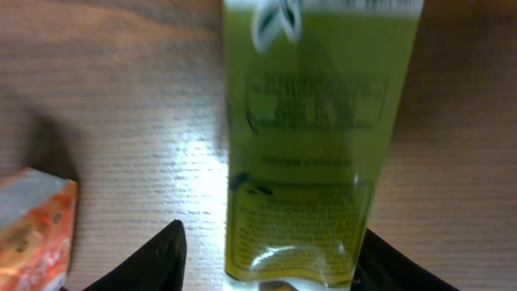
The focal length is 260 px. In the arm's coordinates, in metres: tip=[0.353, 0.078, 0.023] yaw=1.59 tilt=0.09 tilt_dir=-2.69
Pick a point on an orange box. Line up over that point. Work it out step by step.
Orange box: at (38, 195)
Where the gripper would land: (258, 193)
Gap right in the image ≈ -0.095 m
Gap up in the image ≈ 0.005 m
Image right, in the arm's axes = (cos(yaw), sin(yaw)) = (cos(1.59), sin(1.59)) = (-0.019, 1.000)
Image up, in the arm's axes = (-sin(yaw), cos(yaw)) = (-1.000, -0.019)
Move = gap right * image right + gap up * image up = -0.095 * (-0.019, 1.000) + 0.005 * (-1.000, -0.019) = (-0.003, -0.095) m
Target = tip + move = (0.353, 0.078) + (-0.003, -0.095) = (0.350, -0.017) m
Length of the move = sqrt((-0.003)^2 + (-0.095)^2) = 0.095 m
Lined up before the move (within 0.02 m)? 0.095 >= 0.02, so no
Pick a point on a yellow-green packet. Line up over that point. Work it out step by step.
Yellow-green packet: at (318, 52)
Where the gripper would land: (258, 193)
Gap right in the image ≈ 0.012 m
Gap up in the image ≈ 0.065 m
Image right, in the arm's axes = (cos(yaw), sin(yaw)) = (cos(1.59), sin(1.59)) = (-0.019, 1.000)
Image up, in the arm's axes = (-sin(yaw), cos(yaw)) = (-1.000, -0.019)
Move = gap right * image right + gap up * image up = 0.012 * (-0.019, 1.000) + 0.065 * (-1.000, -0.019) = (-0.065, 0.011) m
Target = tip + move = (0.353, 0.078) + (-0.065, 0.011) = (0.288, 0.089) m
Length of the move = sqrt((-0.065)^2 + 0.011^2) = 0.066 m
Lined up before the move (within 0.02 m)? 0.066 >= 0.02, so no
